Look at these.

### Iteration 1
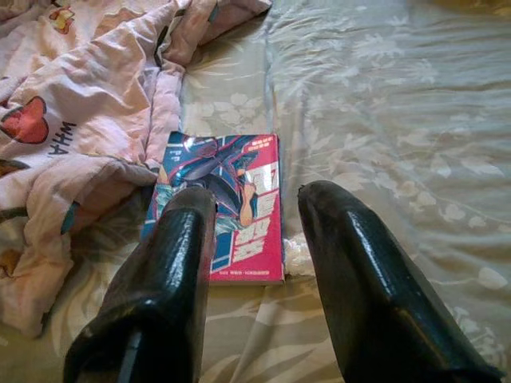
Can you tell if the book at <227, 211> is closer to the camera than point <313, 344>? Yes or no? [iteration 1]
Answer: no
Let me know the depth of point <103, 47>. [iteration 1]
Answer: 19.7 inches

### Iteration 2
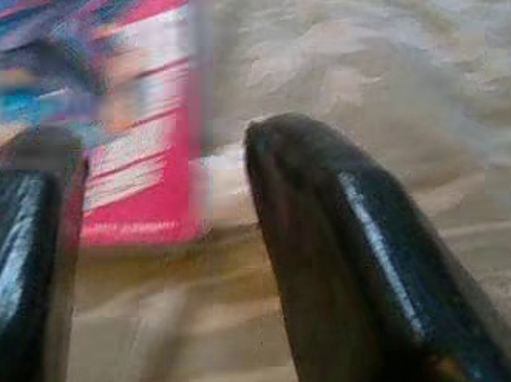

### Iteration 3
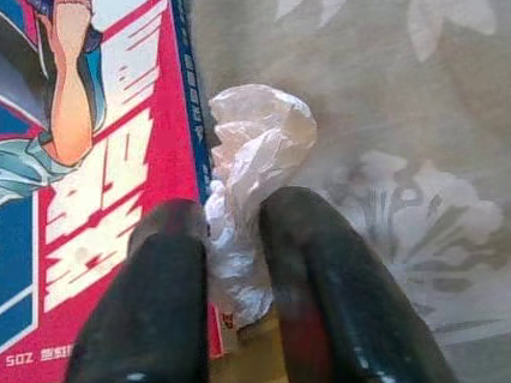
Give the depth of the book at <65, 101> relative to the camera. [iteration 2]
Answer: 12.5 inches

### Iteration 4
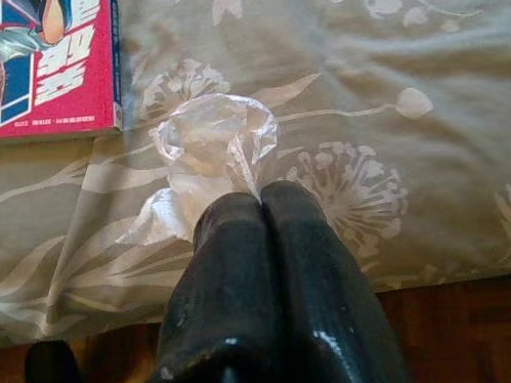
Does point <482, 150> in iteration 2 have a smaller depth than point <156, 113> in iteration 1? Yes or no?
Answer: yes

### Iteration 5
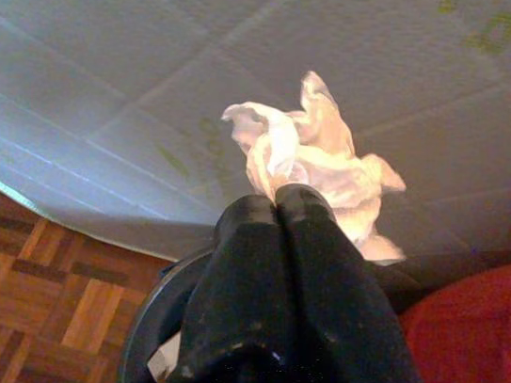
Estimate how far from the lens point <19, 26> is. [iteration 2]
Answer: 13.7 inches
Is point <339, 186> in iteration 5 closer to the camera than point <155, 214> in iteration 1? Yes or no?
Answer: yes
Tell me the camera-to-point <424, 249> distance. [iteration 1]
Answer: 12.5 inches
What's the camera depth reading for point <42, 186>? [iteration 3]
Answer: 5.5 inches
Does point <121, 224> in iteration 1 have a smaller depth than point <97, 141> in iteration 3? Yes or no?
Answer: no
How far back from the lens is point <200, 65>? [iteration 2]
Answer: 13.3 inches
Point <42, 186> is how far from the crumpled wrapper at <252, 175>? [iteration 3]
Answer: 2.5 inches
